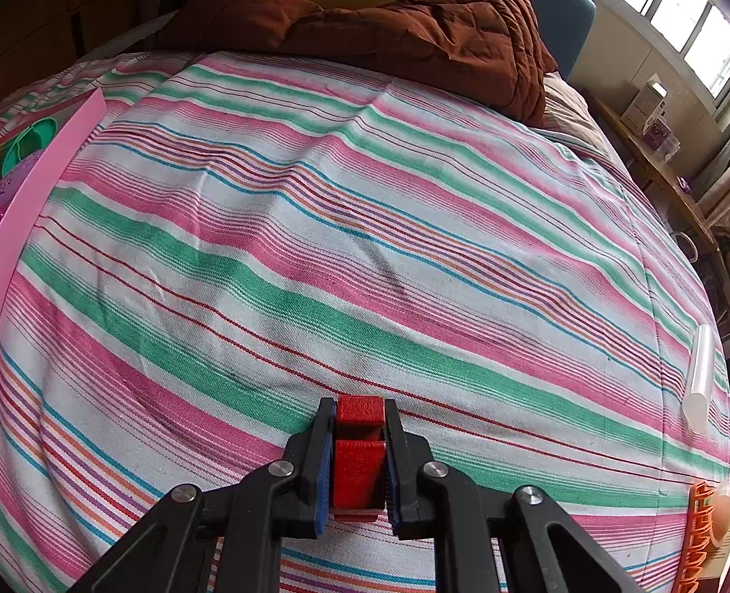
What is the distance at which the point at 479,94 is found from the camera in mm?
293

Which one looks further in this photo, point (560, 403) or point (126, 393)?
point (560, 403)

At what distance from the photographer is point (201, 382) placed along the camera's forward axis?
10.9 centimetres

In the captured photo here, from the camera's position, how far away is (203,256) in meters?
0.136

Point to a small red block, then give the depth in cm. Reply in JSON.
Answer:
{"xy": [359, 446], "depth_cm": 8.8}

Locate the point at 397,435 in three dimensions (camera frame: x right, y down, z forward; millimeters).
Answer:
(11, 43, 92)

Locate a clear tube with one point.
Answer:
[699,372]

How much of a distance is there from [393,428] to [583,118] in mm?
579

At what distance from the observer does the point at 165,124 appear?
175 millimetres

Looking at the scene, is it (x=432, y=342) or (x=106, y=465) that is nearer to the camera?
(x=106, y=465)

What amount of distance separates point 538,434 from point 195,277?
0.596ft

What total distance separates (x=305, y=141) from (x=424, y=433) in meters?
0.188

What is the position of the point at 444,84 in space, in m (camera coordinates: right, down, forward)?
(0.088, -0.237, 0.285)

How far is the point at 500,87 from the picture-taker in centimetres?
28.5

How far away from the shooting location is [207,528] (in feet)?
0.177

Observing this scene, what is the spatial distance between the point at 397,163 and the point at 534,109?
0.918 ft

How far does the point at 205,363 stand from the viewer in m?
0.113

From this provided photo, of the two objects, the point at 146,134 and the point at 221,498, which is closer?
the point at 221,498

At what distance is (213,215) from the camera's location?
14.8 cm
